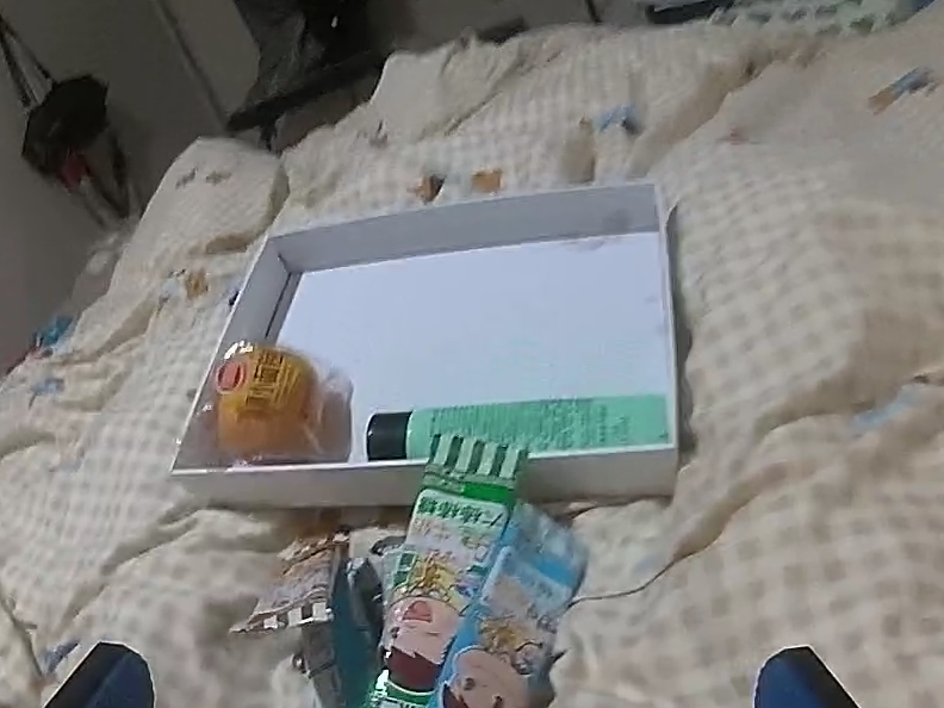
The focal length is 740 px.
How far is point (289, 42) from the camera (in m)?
2.08
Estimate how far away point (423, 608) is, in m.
0.28
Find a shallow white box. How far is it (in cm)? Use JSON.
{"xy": [507, 298], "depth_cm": 42.7}
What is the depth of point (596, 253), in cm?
42.7
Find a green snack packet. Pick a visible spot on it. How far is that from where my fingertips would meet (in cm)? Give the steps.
Where the fingertips would meet: pixel (457, 641), depth ≈ 12.9 cm
Green snack packet: pixel (467, 491), depth ≈ 30.4 cm
Ahead = object depth - fingertip depth = 30.4 - 12.9 = 17.5 cm
Right of the fingertips ≈ 0.6 cm
Down from the fingertips ≈ -1.5 cm
Straight-line distance = √(ahead² + right² + down²) = √(17.5² + 0.6² + (-1.5)²) = 17.6 cm
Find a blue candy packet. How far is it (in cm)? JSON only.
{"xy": [494, 679], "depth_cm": 25.5}
